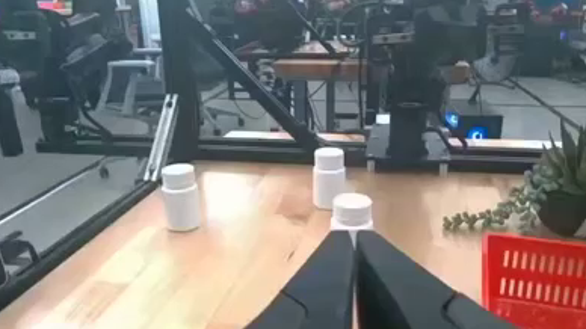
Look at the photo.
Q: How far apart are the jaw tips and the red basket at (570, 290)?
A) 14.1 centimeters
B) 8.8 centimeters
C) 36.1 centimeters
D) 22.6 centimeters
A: C) 36.1 centimeters
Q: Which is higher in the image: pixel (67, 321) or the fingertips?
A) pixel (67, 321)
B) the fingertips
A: B) the fingertips
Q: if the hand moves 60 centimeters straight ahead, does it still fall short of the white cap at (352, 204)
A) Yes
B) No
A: B) No
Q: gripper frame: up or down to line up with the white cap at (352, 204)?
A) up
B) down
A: B) down
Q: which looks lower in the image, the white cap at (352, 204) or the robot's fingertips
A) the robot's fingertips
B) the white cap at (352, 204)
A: A) the robot's fingertips
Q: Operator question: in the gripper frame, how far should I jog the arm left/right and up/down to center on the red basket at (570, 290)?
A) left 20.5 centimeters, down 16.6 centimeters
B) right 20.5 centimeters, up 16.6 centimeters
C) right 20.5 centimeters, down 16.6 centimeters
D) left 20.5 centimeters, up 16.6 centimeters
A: C) right 20.5 centimeters, down 16.6 centimeters
